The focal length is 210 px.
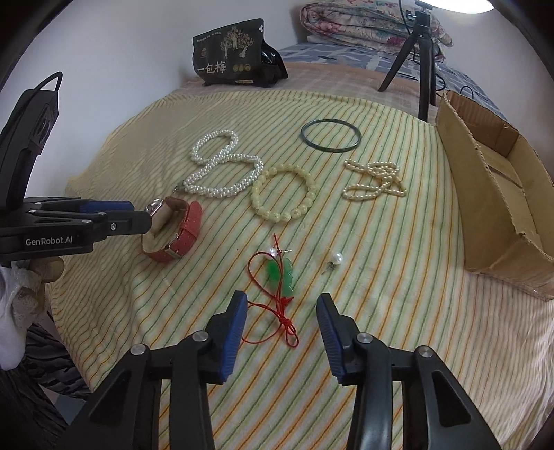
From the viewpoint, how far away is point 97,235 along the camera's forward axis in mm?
104

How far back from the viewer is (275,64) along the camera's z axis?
30.6 centimetres

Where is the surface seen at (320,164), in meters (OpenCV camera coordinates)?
(0.039, -0.072, 0.190)

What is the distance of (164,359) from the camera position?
6.5 cm

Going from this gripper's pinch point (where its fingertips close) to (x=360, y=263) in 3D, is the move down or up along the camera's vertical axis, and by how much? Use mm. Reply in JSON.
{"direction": "up", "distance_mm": 21}

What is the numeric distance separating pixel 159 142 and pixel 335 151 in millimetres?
258

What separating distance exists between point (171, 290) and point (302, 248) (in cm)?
10.5

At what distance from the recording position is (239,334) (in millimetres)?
91

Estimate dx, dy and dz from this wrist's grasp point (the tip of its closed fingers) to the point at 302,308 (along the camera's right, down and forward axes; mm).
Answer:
(14, 6, 0)

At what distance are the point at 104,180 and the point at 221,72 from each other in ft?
1.067

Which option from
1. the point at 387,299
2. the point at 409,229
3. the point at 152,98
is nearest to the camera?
the point at 387,299

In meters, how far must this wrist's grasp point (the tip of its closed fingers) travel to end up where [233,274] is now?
0.040

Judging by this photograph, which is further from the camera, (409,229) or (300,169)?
(300,169)

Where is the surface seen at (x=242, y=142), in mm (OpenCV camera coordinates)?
(-42, -114, 227)

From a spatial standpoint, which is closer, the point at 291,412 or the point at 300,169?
the point at 291,412

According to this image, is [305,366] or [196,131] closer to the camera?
[305,366]

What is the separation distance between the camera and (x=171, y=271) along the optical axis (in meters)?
0.156

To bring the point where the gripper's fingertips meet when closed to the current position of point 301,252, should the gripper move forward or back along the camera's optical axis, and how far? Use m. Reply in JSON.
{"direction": "forward", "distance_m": 0.020}

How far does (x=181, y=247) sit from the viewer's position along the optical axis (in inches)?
6.15

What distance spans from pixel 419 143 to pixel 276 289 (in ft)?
0.760

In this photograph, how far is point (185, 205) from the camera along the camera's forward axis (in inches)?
6.79

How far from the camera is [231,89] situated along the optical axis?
341mm

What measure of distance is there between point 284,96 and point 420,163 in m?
0.233

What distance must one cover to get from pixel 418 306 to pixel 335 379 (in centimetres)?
7.3

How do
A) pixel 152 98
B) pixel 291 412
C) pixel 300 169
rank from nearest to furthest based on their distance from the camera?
pixel 291 412, pixel 300 169, pixel 152 98

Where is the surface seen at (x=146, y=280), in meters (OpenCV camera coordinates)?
(-0.113, 0.034, 0.154)

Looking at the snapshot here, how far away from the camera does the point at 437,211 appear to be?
0.148 metres
